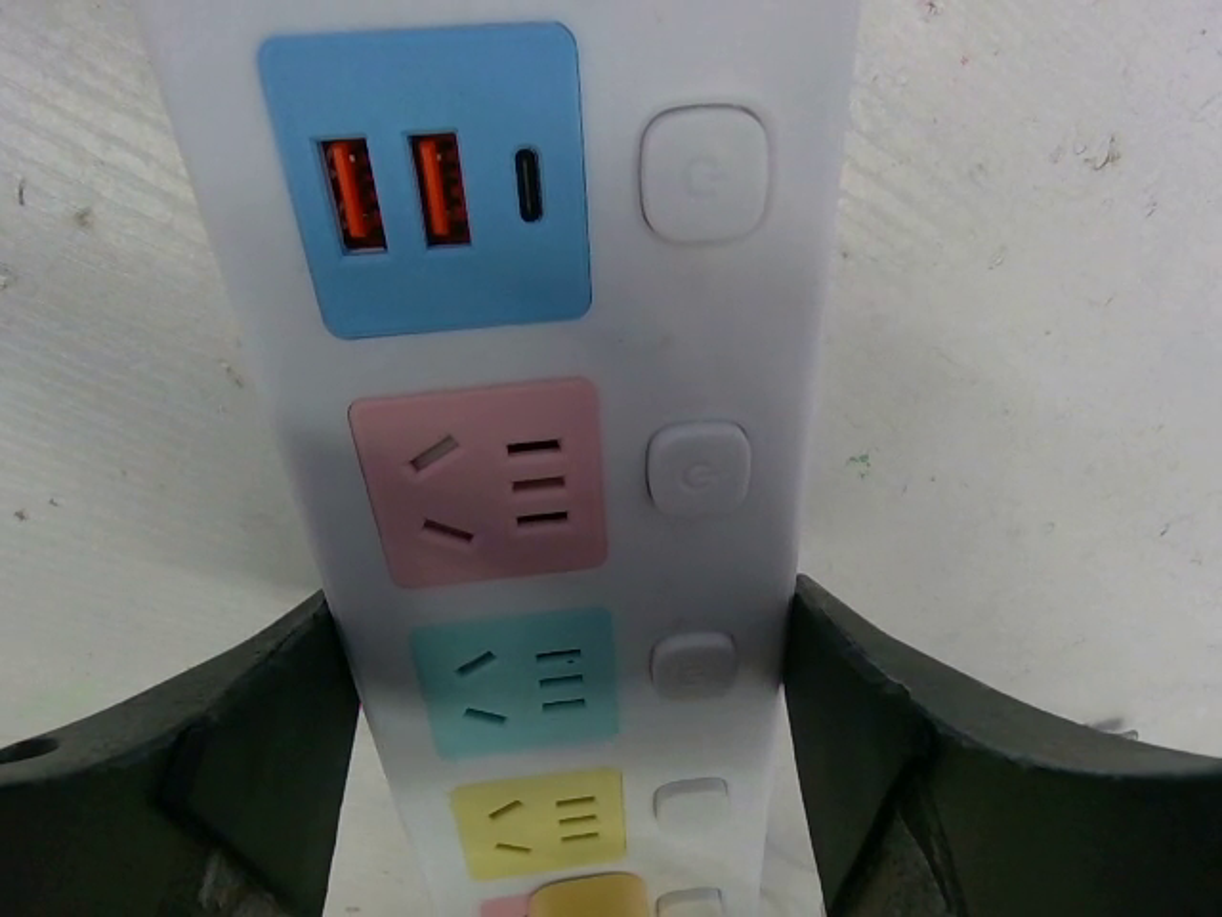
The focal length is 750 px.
The distance from the camera to the socket near <482, 476> is 104 mm.
The span of the socket near <482, 476> from edge to edge is 33 mm.
From where the picture was taken, the yellow outlet near <527, 826> is about 150 mm away.
